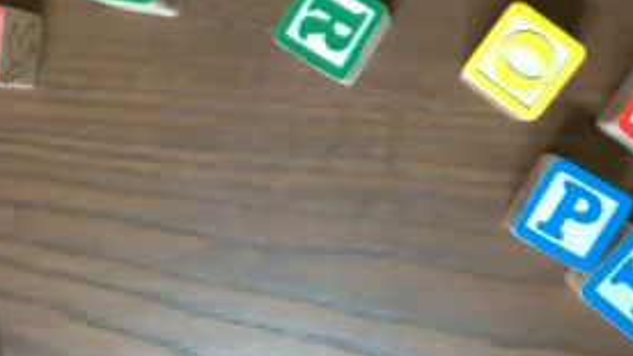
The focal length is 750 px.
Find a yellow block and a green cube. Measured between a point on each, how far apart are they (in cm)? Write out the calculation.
Yellow block: at (528, 56), depth ≈ 24.6 cm
Green cube: at (335, 24), depth ≈ 25.5 cm
Difference in the image plane ≈ 6.4 cm
Depth difference = 25.5 − 24.6 = 0.9 cm
Total distance = √(difference in the image plane² + depth difference²) = √(6.4² + 0.9²) = 6.5 cm
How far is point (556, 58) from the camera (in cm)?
24.4
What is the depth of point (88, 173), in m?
0.308
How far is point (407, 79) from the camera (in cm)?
28.3
